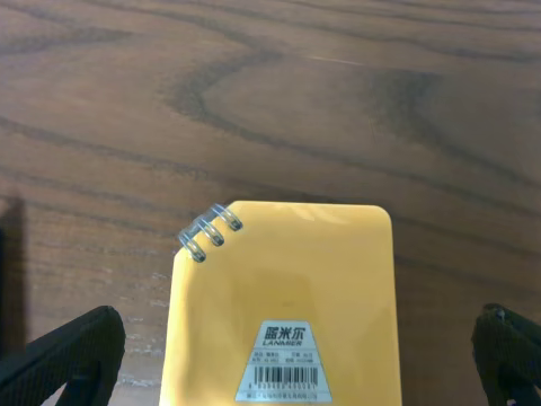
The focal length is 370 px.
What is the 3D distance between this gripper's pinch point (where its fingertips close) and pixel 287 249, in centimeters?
4.2

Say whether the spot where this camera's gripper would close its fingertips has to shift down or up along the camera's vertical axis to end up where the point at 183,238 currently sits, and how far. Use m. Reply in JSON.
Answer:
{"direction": "up", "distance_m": 0.021}

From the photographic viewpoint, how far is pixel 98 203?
0.513 ft

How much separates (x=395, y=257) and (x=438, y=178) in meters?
0.040

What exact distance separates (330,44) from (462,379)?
15.4 centimetres

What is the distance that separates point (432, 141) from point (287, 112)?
0.065m

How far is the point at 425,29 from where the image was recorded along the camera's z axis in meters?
0.175

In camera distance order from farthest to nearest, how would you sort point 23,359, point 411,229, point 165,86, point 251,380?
point 165,86 > point 411,229 > point 251,380 > point 23,359

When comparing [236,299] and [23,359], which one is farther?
[236,299]

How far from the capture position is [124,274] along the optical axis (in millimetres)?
147

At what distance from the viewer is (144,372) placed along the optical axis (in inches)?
5.36

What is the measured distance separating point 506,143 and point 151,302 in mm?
164

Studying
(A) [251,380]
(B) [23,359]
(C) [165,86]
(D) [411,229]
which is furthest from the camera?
(C) [165,86]

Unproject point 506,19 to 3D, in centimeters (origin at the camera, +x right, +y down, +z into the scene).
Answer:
(11.8, -9.2, 17.4)

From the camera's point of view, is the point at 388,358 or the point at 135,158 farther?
the point at 135,158

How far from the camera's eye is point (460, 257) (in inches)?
5.57

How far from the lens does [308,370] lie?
12.0cm

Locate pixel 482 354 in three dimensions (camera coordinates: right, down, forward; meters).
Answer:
(0.053, 0.038, 0.087)

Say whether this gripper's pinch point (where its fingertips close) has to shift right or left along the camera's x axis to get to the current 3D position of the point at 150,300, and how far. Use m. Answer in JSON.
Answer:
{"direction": "left", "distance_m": 0.052}

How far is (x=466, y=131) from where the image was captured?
0.158m

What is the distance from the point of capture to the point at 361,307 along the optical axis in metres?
0.126

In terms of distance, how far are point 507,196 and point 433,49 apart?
0.079m

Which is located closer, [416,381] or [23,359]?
[23,359]

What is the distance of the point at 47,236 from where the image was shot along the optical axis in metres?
0.154

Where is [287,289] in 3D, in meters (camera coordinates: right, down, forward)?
(0.006, 0.030, 0.128)

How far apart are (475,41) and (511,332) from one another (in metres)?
0.151

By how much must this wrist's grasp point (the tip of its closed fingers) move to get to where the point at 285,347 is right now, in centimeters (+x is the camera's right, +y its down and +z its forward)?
(-0.1, 1.4, 2.7)
